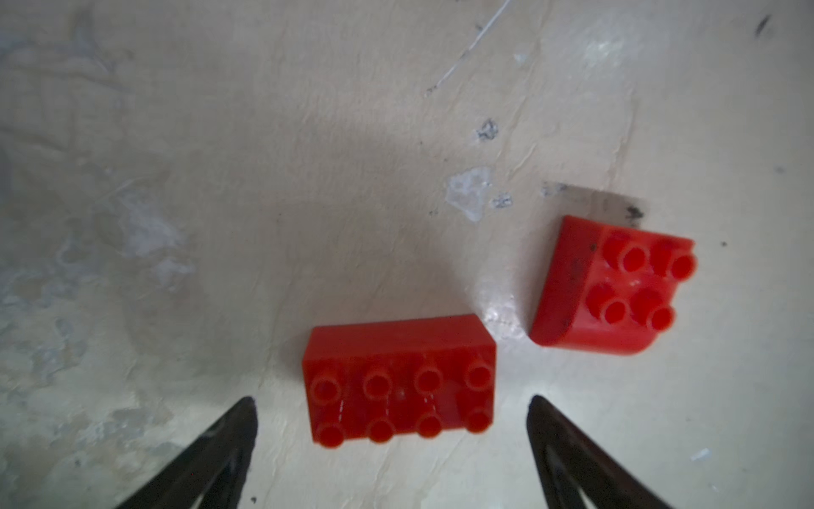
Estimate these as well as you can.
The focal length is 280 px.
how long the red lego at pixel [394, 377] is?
~5.8 cm
